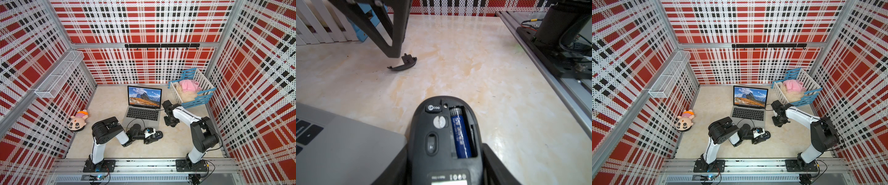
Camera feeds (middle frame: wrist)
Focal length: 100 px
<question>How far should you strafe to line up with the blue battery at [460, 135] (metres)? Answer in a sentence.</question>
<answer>Taken left-right from the claw, the blue battery at [460, 135] is located 0.012 m right.</answer>
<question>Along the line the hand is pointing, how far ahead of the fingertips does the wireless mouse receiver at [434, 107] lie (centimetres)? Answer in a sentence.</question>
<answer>The approach-axis offset between the TCP and the wireless mouse receiver at [434, 107] is 1.3 cm.</answer>
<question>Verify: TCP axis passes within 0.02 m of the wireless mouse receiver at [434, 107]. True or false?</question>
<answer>false</answer>
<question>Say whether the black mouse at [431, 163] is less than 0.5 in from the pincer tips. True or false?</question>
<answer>false</answer>
